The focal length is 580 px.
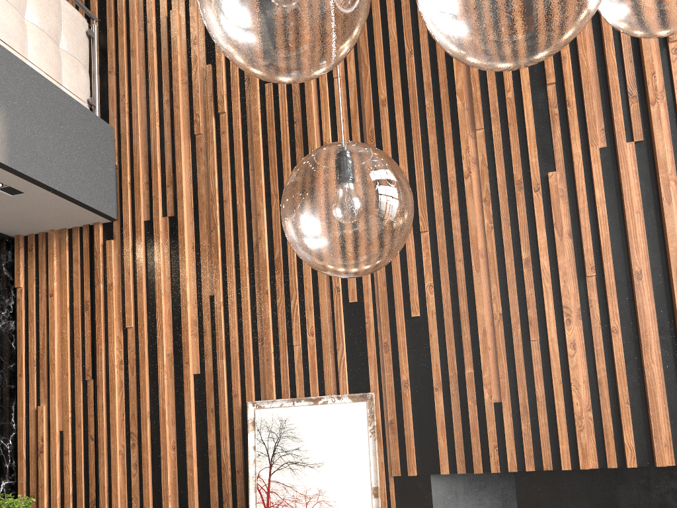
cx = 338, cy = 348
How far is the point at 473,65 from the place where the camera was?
0.75 meters

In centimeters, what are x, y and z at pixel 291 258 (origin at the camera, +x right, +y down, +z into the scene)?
(-27, -51, 331)

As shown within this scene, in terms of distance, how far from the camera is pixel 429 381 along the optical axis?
10.1ft

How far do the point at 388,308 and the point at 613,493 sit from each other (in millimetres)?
1621

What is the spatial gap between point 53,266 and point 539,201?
295cm

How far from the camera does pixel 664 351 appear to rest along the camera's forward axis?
281 cm

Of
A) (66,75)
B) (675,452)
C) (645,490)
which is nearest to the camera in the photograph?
(675,452)

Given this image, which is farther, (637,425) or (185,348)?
(185,348)

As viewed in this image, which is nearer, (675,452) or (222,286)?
(675,452)

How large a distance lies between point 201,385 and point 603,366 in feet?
7.18

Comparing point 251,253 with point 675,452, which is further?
point 251,253

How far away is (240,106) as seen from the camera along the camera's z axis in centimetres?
350

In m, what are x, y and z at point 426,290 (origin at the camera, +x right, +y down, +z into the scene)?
(0.47, -0.31, 3.10)

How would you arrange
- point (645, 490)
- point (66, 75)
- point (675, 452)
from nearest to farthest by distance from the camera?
1. point (675, 452)
2. point (645, 490)
3. point (66, 75)

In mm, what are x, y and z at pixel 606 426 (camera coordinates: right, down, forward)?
(1311, 381, 2829)

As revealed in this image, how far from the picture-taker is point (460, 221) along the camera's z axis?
3109 mm

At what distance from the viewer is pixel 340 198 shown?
3.04 feet

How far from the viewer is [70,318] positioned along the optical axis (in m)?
3.66

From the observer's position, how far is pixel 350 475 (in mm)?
3057

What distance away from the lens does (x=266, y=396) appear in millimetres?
3279

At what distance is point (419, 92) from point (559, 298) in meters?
1.38

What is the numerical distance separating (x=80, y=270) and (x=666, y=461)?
11.4 feet

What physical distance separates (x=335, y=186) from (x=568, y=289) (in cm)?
231
